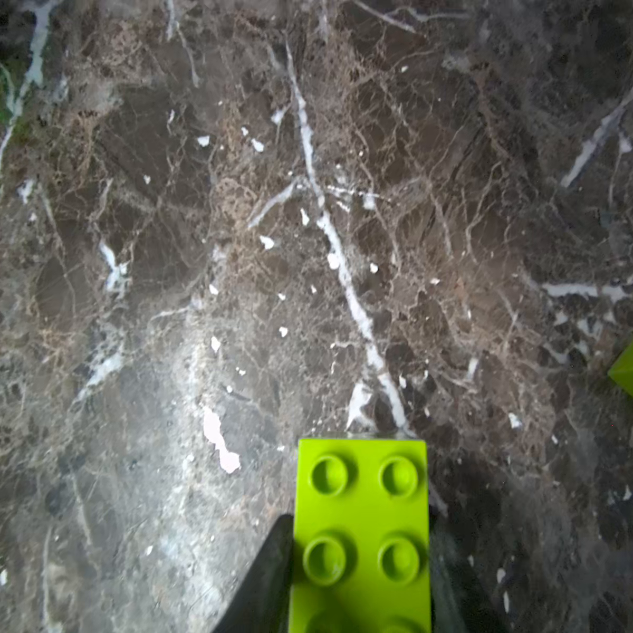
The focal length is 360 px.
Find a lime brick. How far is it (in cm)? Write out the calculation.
Position in the image: (359, 576)
Endpoints: (294, 535), (428, 535)
Apparent size = 428 - 294 = 134 px
Real size: about 3.0 cm
Depth = focal length * real size / apparent size = 360 * 3.0 / 134 = 8.1 cm
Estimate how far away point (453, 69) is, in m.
0.200
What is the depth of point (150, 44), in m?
0.210
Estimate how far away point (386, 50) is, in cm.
20.4
